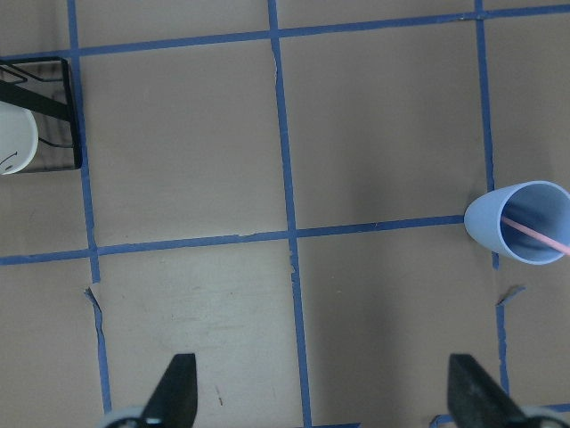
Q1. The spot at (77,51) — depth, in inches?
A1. It's 19.2 in away.

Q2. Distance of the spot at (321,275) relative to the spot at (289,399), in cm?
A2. About 15.5 cm apart.

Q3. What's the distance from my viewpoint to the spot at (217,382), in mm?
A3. 499 mm, roughly.

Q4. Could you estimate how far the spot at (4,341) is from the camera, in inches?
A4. Maybe 19.7 in.

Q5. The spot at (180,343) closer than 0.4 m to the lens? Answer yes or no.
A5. no

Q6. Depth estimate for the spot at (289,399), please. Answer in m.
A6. I'd estimate 0.498 m.

